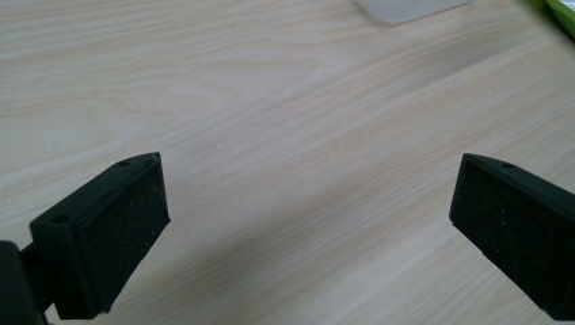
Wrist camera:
Q1. Depth reading at the spot at pixel (307,199) in cm?
A1. 15.3 cm.

Q2. Depth reading at the spot at pixel (183,19) in cm?
A2. 17.5 cm.

Q3. Depth reading at the spot at pixel (6,141) in cm?
A3. 12.9 cm.

